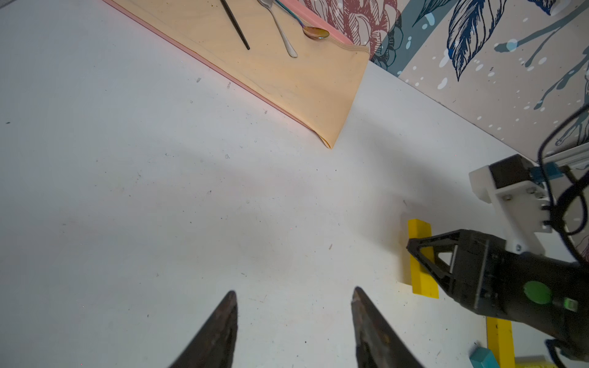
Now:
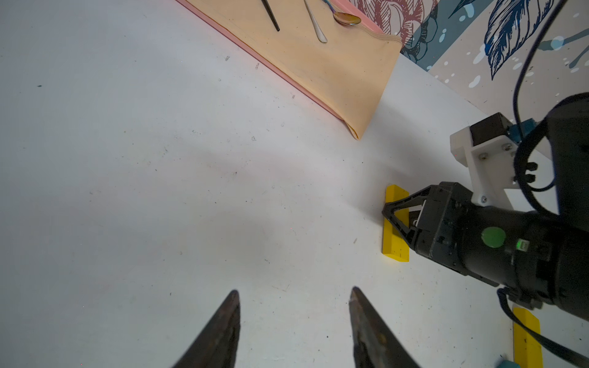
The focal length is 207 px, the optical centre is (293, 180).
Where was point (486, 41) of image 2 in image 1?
[448, 46]
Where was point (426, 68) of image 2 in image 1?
[396, 73]
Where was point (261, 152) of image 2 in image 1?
[235, 169]
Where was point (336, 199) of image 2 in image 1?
[311, 208]
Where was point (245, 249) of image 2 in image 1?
[221, 265]
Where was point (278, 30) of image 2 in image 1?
[248, 49]
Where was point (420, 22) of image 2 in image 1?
[386, 31]
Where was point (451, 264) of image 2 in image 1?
moved
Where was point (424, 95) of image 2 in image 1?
[394, 100]
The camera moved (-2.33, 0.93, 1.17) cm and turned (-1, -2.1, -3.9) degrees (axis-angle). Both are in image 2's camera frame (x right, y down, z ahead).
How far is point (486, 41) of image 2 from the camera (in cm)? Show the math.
Match in image 1: (448, 46)
Lens distortion: small, but non-square pixels can throw off triangulation
Depth ≈ 45.2 cm
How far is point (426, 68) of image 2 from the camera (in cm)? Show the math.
Match in image 1: (396, 73)
Lens distortion: small, but non-square pixels can throw off triangulation
Depth ≈ 51.2 cm
